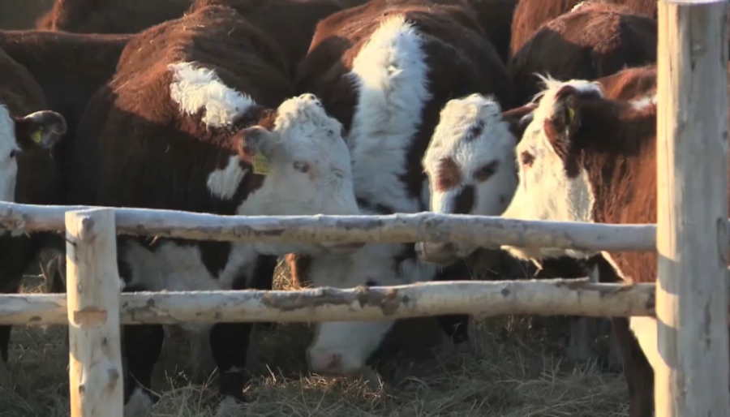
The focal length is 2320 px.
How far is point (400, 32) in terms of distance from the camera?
13.1 m

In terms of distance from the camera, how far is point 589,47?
13.2 m

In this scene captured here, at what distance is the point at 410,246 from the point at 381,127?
0.74m

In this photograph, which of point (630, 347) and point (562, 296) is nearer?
point (562, 296)

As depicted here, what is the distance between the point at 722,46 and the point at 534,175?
10.1ft

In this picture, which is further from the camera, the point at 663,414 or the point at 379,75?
the point at 379,75

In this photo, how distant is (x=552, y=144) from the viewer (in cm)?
904

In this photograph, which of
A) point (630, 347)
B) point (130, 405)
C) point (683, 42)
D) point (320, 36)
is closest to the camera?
point (683, 42)

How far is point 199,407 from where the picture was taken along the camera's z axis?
35.1ft

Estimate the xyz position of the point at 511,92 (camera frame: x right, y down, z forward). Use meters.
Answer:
(0.87, -0.69, 13.83)

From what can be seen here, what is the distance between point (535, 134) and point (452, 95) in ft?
10.9

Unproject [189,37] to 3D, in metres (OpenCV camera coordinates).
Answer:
(-0.98, -0.95, 12.93)

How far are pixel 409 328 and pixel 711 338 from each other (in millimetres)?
6211

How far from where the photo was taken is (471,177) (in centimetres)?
1097

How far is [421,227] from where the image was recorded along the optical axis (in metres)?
7.01

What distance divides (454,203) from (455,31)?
3381 millimetres

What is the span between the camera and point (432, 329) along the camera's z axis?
12.9 metres

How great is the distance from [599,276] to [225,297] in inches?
133

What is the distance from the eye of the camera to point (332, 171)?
35.2 ft

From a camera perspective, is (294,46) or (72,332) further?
(294,46)

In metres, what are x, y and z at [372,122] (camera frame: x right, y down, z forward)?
(0.04, -0.45, 12.09)

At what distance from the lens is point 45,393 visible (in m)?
11.4

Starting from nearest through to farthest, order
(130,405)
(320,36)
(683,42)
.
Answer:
1. (683,42)
2. (130,405)
3. (320,36)
